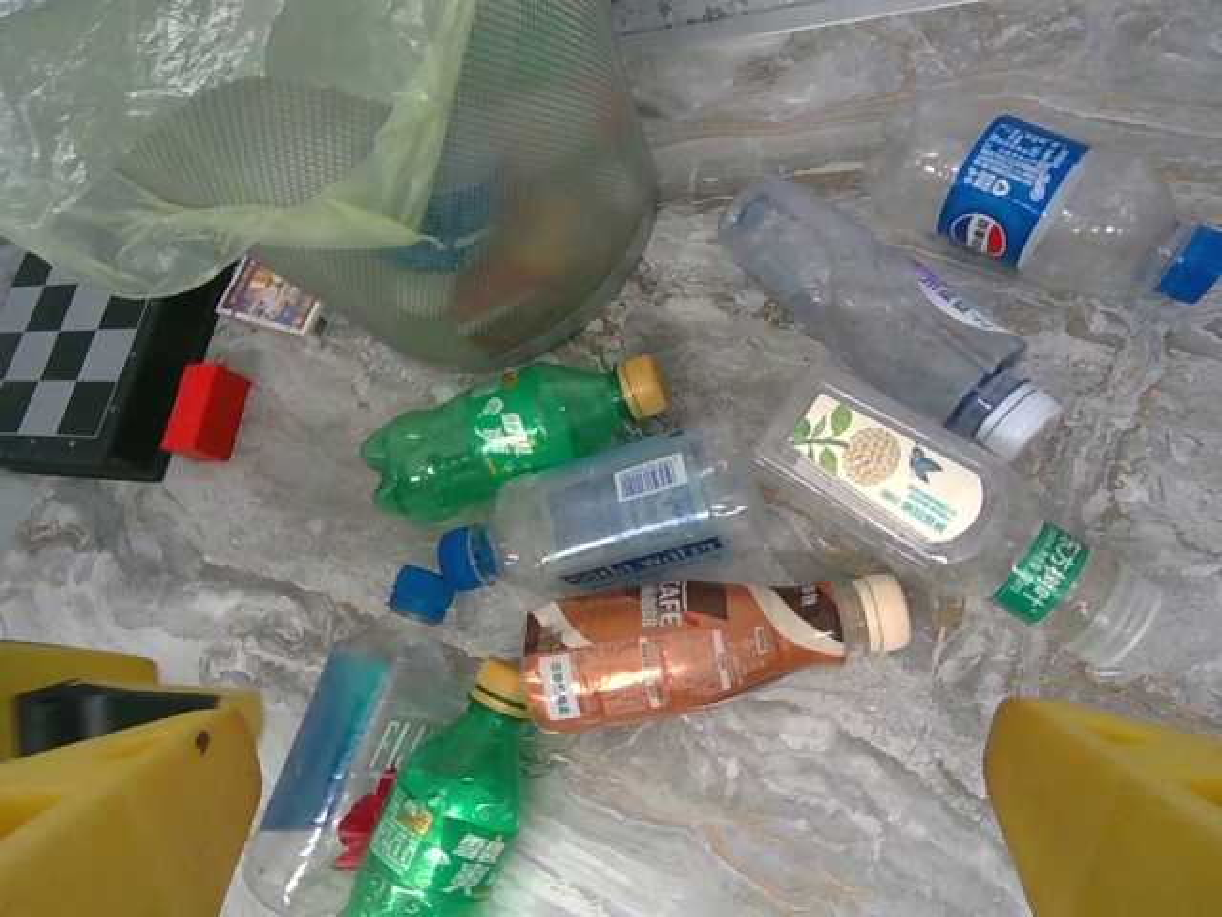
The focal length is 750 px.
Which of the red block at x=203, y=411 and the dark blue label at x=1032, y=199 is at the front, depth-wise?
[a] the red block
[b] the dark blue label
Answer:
b
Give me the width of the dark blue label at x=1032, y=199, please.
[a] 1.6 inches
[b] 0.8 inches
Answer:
a
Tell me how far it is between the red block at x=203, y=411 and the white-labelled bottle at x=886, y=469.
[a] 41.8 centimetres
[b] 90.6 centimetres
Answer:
a
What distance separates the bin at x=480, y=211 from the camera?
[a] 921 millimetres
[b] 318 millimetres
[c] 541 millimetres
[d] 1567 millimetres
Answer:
b
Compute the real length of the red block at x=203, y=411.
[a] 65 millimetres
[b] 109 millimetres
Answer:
a
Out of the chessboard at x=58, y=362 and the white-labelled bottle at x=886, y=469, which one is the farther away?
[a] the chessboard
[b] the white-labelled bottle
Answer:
a
